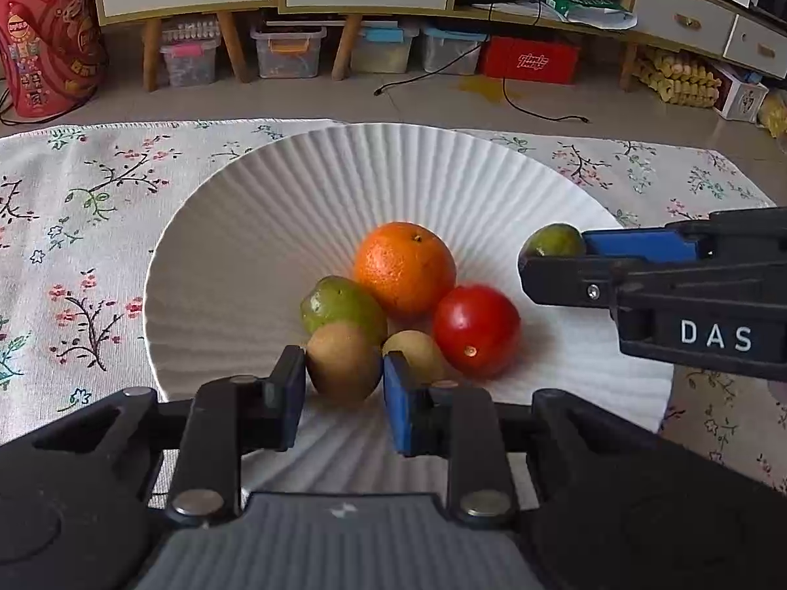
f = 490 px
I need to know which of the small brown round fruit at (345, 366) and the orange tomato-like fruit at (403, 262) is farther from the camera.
orange tomato-like fruit

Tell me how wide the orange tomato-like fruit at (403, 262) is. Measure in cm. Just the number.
4.0

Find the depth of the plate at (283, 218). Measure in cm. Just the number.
22.6

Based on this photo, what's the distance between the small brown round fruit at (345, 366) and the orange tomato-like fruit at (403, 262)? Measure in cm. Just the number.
5.9

